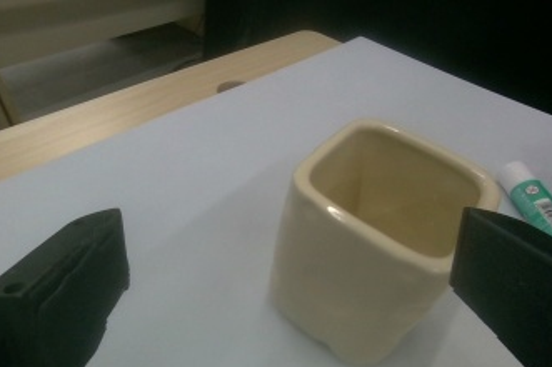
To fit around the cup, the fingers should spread 7.3 cm.
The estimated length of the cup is 12.4 cm.
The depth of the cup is 14.4 cm.
